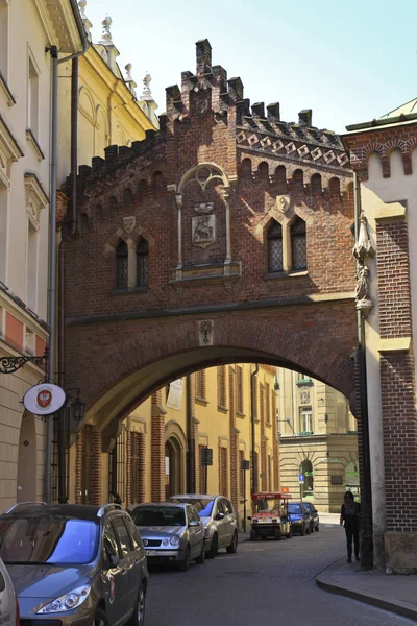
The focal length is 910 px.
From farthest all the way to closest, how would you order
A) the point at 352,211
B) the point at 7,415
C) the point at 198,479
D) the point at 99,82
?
the point at 198,479 > the point at 99,82 > the point at 352,211 > the point at 7,415

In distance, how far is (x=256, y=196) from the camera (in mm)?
22031

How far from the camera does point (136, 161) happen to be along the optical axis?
76.3 feet

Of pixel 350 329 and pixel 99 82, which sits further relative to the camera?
pixel 99 82

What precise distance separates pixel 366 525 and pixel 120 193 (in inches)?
406

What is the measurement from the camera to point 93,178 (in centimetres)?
2342

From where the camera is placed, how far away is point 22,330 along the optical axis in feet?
62.2

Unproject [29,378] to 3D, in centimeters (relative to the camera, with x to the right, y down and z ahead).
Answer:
(-388, 142, 1984)

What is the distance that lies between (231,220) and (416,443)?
7332mm

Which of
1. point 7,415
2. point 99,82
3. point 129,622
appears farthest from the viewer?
point 99,82

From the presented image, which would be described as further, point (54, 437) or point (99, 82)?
point (99, 82)

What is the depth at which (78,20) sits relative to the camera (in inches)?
872

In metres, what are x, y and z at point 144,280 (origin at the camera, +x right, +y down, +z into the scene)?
(-1.61, -0.83, 22.97)

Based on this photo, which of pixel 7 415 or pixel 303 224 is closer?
pixel 7 415

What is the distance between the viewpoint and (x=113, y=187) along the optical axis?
23297 millimetres

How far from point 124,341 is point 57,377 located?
1.87 m

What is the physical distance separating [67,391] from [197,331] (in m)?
3.64

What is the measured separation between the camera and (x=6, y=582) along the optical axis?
6.39 m

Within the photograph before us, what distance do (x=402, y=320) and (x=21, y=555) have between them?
10855 millimetres

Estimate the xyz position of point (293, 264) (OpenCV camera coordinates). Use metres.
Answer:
(2.01, -1.15, 21.62)

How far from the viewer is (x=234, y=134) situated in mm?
22469

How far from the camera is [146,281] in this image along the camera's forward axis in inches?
901

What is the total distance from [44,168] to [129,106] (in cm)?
992
